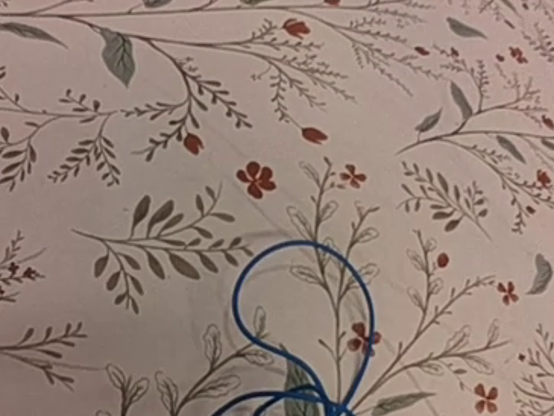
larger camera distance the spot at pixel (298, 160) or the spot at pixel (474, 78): The spot at pixel (474, 78).
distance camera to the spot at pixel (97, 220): 189 millimetres.
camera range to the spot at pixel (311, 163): 230 millimetres.
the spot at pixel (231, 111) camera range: 232 millimetres.
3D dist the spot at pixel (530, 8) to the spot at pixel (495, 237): 254 millimetres.
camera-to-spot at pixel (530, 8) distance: 381 millimetres.
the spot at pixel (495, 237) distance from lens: 241 millimetres.
